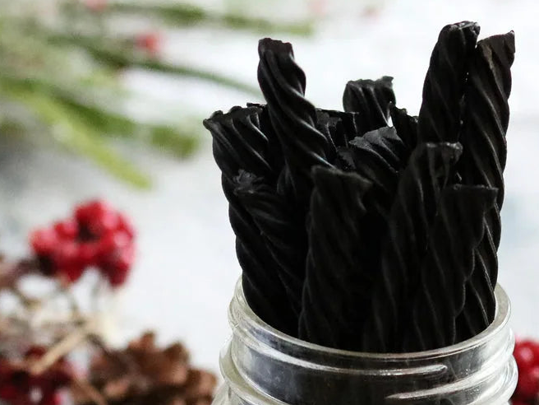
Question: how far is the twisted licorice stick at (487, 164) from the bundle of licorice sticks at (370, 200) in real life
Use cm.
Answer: 3.1 cm

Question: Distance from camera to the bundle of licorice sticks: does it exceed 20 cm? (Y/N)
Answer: Y

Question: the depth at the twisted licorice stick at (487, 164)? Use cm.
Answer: 45.7 cm

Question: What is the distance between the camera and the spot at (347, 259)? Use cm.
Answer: 44.4 cm

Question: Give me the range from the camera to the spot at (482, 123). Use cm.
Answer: 45.2 cm

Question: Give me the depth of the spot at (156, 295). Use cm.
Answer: 78.9 cm

